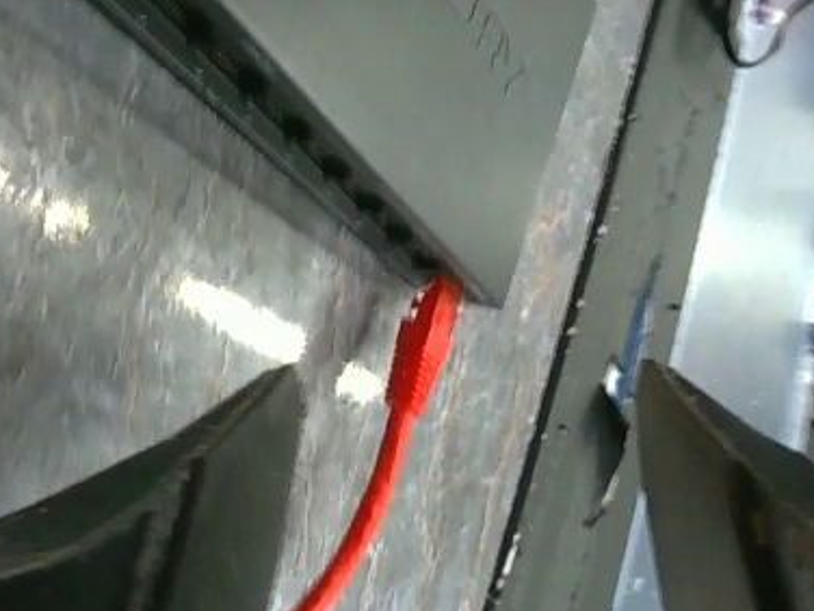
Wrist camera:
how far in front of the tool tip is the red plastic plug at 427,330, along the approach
approximately 41 mm
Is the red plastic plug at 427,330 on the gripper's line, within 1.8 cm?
no
